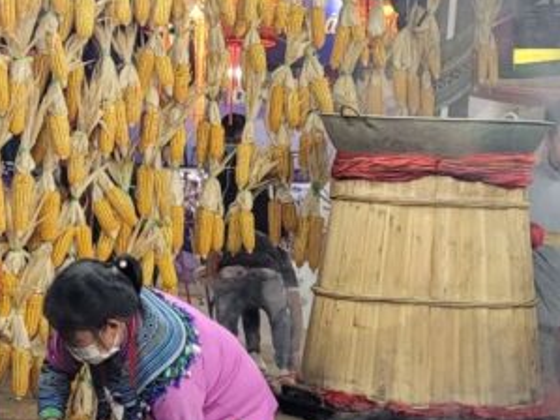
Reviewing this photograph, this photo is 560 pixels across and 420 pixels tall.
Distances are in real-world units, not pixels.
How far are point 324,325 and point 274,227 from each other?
110 cm

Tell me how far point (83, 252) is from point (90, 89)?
593 mm

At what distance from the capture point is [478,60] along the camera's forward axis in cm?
732

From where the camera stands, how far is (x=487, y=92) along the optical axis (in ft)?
27.2

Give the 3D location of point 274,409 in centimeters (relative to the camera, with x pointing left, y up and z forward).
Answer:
(2, -59, 435)

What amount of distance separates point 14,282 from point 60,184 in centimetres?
59

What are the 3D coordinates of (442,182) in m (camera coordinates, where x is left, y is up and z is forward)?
(-0.56, 0.09, 5.14)

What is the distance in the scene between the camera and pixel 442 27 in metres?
7.47

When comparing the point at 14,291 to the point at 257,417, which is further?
the point at 14,291

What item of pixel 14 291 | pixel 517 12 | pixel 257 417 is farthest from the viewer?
pixel 517 12

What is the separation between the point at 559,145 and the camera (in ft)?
23.0

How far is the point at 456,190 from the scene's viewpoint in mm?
5137

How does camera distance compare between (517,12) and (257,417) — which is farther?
(517,12)

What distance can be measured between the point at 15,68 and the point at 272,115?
1459 mm

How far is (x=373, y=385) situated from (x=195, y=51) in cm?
153

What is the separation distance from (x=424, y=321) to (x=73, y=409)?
1.27m

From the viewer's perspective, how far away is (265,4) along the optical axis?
6045 millimetres

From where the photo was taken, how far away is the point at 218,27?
5.94 m

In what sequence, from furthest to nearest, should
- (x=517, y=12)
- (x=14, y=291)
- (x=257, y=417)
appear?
(x=517, y=12) > (x=14, y=291) > (x=257, y=417)

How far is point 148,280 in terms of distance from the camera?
5681 mm

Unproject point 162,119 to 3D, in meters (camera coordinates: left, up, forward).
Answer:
(0.45, 0.35, 5.64)

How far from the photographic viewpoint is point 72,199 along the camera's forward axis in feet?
17.4
